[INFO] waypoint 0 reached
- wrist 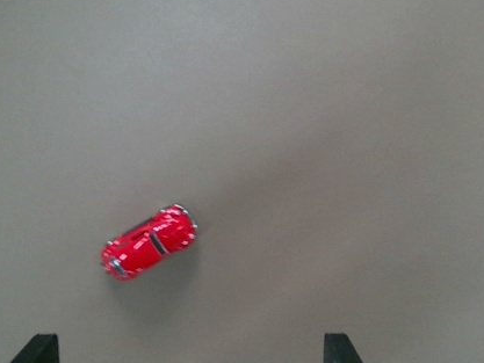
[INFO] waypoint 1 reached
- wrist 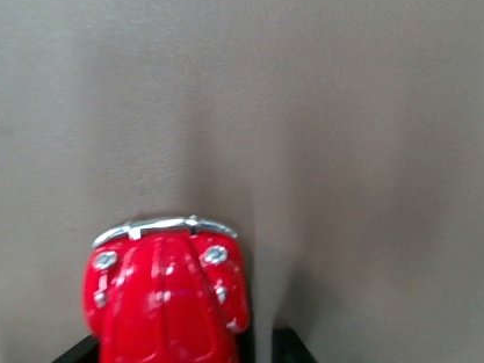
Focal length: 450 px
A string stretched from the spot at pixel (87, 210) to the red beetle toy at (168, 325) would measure 4.7 centimetres.
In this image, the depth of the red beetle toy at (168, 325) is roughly 11.9 centimetres.
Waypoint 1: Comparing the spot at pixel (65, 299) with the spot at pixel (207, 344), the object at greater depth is the spot at pixel (65, 299).
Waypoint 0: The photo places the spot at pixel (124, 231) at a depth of 50.1 centimetres.
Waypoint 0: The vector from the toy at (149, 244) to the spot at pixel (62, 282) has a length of 13.5 centimetres.
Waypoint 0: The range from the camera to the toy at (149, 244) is 45.3 centimetres.
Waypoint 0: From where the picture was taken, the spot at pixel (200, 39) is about 47.0 centimetres away.
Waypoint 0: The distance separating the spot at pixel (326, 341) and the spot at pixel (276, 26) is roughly 38.9 centimetres.
